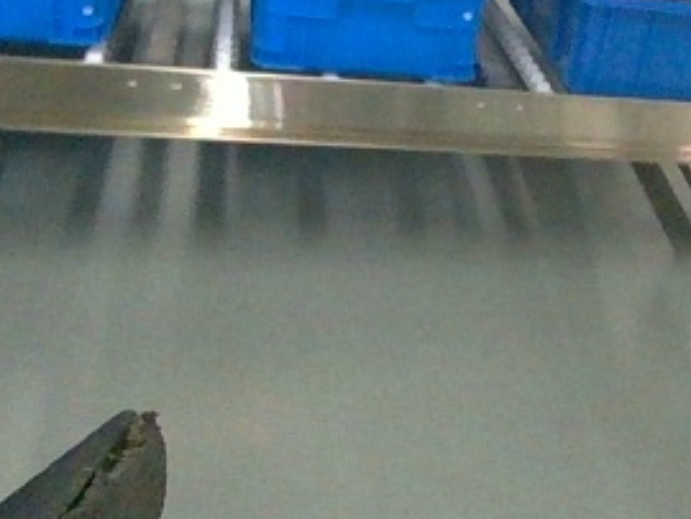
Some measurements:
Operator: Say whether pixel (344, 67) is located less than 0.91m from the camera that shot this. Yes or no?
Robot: no
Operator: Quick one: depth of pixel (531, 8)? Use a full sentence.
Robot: Measured from the camera, pixel (531, 8) is 1.58m away.
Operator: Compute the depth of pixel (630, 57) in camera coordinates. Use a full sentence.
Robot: The z-distance from the camera to pixel (630, 57) is 1.43m.
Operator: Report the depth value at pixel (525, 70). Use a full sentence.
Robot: From the viewpoint of this photo, pixel (525, 70) is 1.51m away.
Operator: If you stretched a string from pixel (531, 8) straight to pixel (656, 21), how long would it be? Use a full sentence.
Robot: The distance from pixel (531, 8) to pixel (656, 21) is 0.25m.
